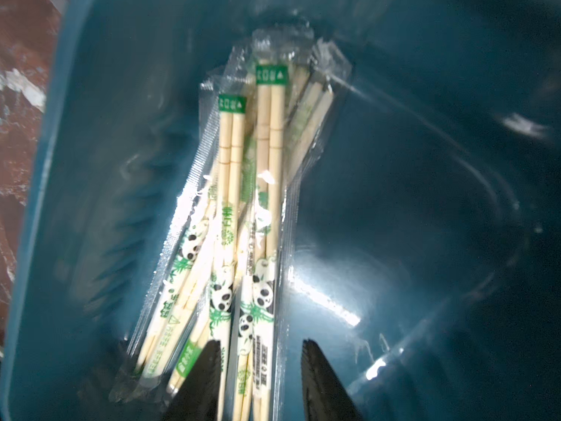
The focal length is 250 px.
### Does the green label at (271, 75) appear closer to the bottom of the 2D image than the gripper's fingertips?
No.

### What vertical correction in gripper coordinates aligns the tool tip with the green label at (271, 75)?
Up 0.09 m.

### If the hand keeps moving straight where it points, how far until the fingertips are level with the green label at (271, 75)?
0.04 m.

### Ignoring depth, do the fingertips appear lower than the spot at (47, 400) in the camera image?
No.

